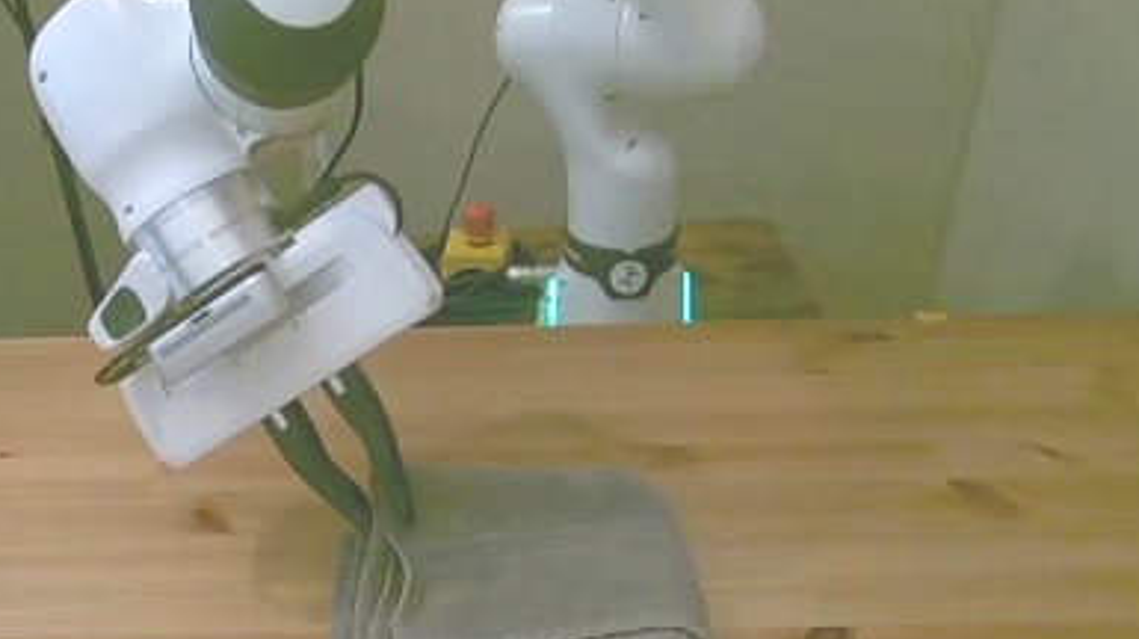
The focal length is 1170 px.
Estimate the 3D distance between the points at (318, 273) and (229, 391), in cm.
8.9
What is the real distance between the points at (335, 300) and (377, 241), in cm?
4.2
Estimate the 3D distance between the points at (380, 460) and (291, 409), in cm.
6.1
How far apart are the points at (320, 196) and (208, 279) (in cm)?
7.9
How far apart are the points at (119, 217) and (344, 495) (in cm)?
20.4
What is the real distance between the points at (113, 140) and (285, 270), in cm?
11.5
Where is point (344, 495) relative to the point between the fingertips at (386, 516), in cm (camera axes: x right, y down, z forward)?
-2.4, -1.3, -0.5
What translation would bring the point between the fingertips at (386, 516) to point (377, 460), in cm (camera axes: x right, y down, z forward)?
-0.4, -3.4, -1.9
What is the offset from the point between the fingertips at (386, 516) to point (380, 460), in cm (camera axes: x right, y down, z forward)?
-0.2, -3.4, -2.0
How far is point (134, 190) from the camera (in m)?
0.641
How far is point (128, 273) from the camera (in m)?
0.659
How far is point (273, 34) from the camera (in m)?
0.572
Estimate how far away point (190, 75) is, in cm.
65.8
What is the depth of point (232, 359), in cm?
67.7
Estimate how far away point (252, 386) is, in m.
0.678
